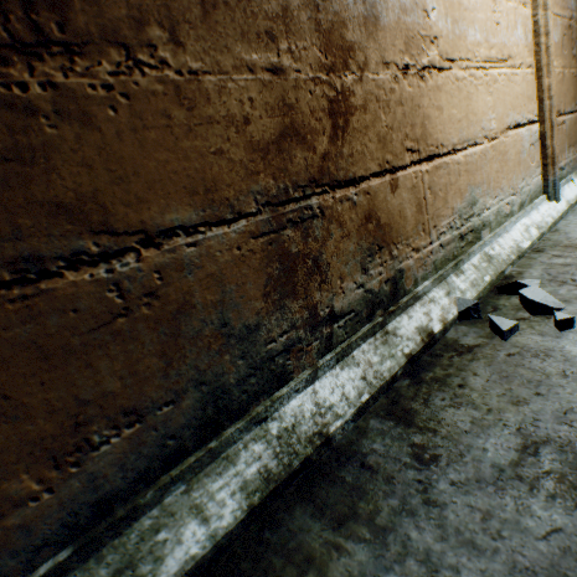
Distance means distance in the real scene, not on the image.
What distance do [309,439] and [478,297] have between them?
0.99 meters

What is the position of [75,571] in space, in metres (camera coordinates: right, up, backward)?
(-0.36, -0.47, -0.76)

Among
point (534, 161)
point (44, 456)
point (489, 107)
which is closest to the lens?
point (44, 456)

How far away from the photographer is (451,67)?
148 cm

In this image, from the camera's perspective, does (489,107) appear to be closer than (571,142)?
Yes

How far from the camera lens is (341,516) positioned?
867mm

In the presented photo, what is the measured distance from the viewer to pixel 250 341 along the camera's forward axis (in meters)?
0.97

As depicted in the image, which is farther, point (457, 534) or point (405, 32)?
point (405, 32)

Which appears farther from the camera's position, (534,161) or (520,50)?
(534,161)

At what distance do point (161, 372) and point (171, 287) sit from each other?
0.56 ft

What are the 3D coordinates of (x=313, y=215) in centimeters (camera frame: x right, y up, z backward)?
(7, 20, -107)

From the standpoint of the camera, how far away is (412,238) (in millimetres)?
1400

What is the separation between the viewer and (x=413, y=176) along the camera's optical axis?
1372 millimetres

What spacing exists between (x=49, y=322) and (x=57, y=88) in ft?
1.26

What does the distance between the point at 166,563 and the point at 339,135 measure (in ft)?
3.47

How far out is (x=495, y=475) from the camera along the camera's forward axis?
85 centimetres

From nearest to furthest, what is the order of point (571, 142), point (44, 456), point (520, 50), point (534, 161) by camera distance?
point (44, 456), point (520, 50), point (534, 161), point (571, 142)

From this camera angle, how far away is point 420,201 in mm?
1413

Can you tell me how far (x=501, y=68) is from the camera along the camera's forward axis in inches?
71.2

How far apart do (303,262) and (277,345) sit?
0.23 metres

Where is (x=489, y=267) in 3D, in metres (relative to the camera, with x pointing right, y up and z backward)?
(0.92, 0.10, -1.72)

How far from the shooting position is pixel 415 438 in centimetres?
101

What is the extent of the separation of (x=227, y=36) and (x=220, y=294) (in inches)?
22.5
